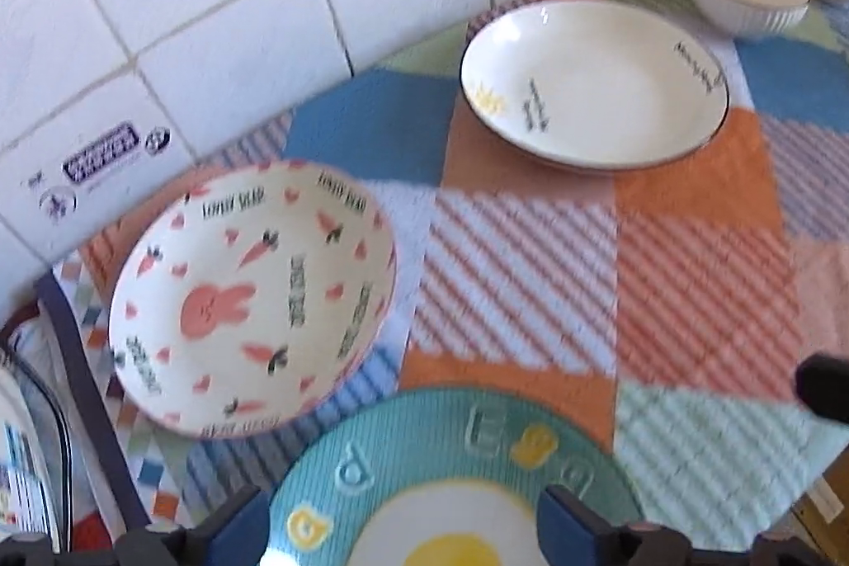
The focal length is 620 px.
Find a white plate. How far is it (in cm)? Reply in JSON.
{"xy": [596, 84], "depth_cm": 41.5}
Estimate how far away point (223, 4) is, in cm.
37.0
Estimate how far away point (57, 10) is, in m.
0.304
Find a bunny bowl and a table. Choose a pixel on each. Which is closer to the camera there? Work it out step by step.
Bunny bowl: at (252, 299), depth ≈ 39.5 cm
Table: at (704, 305), depth ≈ 33.9 cm
Compare the depths: 33.9 < 39.5
Closer: table
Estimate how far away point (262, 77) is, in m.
0.436
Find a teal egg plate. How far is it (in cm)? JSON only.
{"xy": [431, 504], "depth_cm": 31.3}
